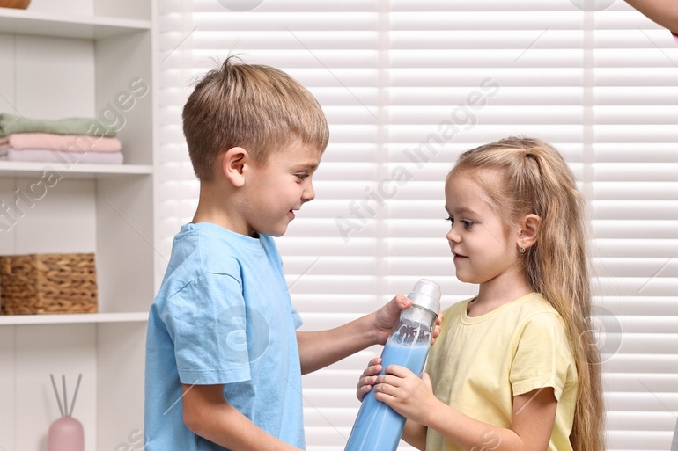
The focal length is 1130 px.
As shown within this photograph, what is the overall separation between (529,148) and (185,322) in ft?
1.82

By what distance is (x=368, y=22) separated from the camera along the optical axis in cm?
282

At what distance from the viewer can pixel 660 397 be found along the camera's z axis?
2.71 metres

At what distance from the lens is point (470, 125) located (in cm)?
277

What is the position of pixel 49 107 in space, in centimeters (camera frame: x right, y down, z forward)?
(-71, -29, 283)

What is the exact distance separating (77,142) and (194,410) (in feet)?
4.80

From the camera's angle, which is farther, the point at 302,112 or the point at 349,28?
the point at 349,28

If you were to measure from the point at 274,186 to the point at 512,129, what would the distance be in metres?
1.53

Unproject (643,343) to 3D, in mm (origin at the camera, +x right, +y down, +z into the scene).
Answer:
(739, 287, 2719)

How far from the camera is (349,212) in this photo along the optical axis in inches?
111

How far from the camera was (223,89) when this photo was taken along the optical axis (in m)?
1.35

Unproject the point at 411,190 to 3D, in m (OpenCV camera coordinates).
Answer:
(0.18, -0.09, 2.81)

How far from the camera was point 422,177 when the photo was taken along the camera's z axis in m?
2.81

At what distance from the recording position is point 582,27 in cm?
273

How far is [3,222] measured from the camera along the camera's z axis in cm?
275

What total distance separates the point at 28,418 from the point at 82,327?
0.25 m

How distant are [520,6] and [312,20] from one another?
53 cm

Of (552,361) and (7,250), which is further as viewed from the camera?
(7,250)

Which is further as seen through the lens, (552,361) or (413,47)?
(413,47)

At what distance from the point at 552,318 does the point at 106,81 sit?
1691 mm

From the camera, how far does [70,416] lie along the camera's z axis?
2794 millimetres
